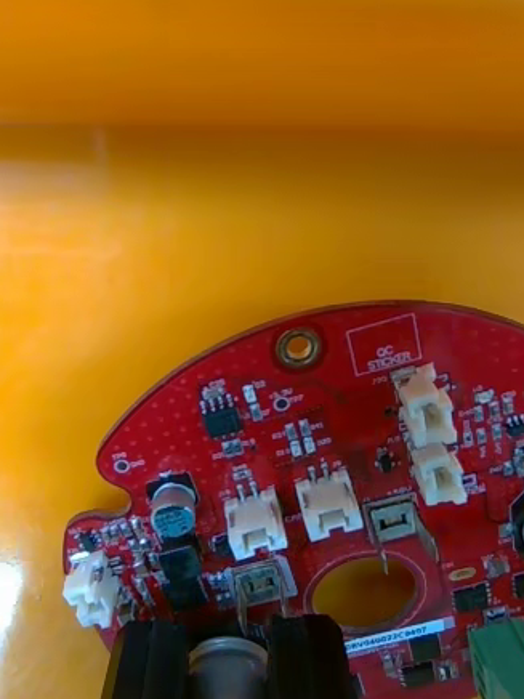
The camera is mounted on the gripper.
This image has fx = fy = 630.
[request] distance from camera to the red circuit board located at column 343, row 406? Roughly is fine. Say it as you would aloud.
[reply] ten centimetres
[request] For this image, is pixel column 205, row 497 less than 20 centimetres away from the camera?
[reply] yes
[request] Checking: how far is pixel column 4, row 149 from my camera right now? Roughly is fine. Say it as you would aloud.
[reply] nine centimetres
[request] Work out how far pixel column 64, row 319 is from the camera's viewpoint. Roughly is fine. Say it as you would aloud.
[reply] ten centimetres
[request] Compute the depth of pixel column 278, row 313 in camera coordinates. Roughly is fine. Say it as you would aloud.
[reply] ten centimetres
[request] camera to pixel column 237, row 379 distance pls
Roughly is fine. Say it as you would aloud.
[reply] ten centimetres
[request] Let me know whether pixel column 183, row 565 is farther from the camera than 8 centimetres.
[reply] yes
